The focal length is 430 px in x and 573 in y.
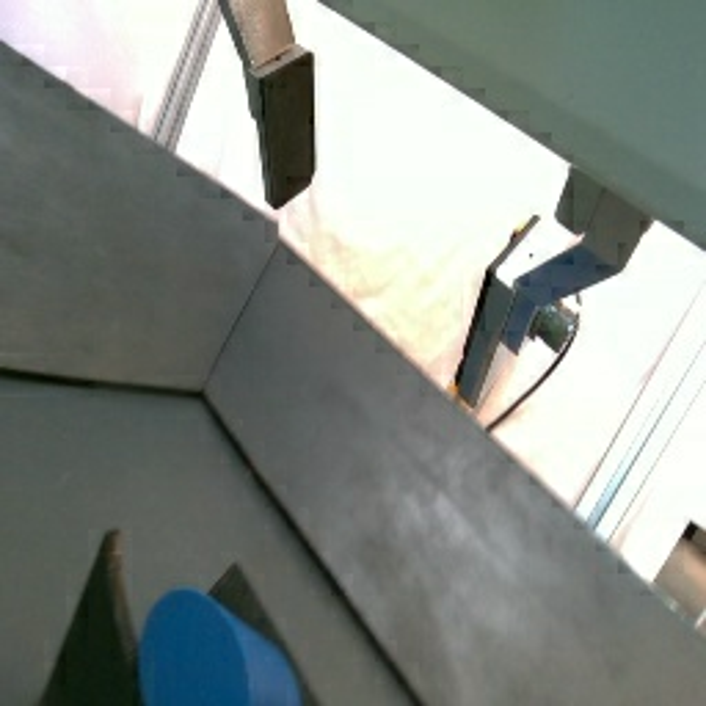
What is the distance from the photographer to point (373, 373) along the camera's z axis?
0.499 metres

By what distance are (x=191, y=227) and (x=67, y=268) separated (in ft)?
0.481

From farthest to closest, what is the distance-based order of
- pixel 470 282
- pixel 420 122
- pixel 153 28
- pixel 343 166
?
pixel 153 28
pixel 343 166
pixel 420 122
pixel 470 282

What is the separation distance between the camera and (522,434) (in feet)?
1.735

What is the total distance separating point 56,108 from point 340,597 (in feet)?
1.355

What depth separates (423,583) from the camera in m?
0.379

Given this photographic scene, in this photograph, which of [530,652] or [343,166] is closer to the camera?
[530,652]

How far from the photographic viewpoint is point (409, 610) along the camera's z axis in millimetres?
367

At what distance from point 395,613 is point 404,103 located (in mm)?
516

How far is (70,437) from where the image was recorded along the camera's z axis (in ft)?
1.084

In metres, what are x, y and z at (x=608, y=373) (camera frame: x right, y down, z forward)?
(0.303, 0.015, 0.493)

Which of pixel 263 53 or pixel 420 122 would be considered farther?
pixel 420 122

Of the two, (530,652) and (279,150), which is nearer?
(279,150)

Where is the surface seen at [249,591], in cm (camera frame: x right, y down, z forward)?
(-6.0, 11.1, 27.1)

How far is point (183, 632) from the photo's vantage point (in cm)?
16.5

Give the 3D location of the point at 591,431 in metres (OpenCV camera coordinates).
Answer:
(0.284, 0.065, 0.493)

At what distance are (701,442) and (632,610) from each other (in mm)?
172

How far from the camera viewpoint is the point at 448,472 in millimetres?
435

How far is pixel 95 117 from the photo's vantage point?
410 mm

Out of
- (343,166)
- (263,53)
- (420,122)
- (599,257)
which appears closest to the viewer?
(599,257)

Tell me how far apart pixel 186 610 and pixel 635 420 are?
0.477 meters

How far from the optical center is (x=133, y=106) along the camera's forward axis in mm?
913

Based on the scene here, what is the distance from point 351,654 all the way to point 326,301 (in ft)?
1.045
